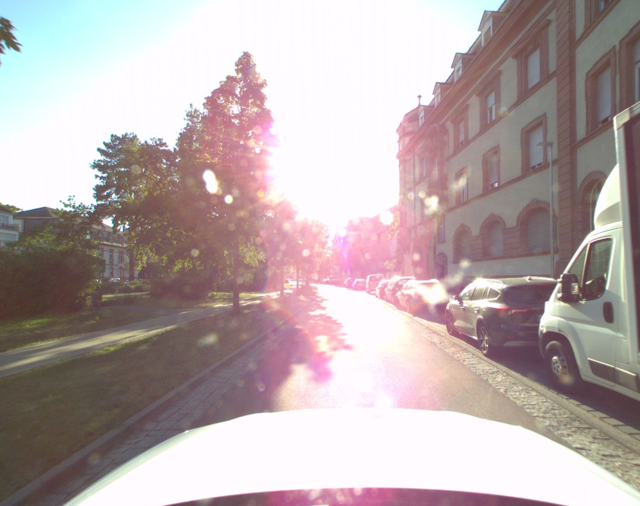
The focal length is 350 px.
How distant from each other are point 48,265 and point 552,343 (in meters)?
15.2

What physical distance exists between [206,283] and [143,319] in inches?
390

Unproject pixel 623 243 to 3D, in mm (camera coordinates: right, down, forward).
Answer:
(2861, -86, 3081)

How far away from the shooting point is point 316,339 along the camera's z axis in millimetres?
8760

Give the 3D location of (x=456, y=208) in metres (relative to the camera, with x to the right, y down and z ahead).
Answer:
(10.45, -3.30, 26.11)

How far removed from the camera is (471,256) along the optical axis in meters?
23.5

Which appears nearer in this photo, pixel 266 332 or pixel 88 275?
pixel 266 332

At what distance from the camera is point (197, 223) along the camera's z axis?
12333 mm

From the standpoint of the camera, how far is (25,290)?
39.3ft

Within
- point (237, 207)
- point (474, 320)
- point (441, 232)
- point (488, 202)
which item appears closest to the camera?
point (474, 320)

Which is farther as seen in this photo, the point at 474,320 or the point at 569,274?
the point at 474,320

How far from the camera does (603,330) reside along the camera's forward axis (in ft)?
11.7

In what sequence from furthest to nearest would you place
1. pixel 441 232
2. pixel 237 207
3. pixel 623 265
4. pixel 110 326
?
1. pixel 441 232
2. pixel 237 207
3. pixel 110 326
4. pixel 623 265

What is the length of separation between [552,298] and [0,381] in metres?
7.65

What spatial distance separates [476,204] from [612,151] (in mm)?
21603

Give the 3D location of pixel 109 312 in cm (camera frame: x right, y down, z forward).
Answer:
(-771, 219, 1352)

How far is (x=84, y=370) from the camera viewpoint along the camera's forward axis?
564 cm

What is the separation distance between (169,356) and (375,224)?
7316cm

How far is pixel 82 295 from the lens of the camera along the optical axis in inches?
532

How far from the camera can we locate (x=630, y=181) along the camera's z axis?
9.71 ft

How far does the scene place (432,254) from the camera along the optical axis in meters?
30.3

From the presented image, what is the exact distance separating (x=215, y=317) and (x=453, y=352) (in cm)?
799

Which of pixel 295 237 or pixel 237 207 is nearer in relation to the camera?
pixel 237 207
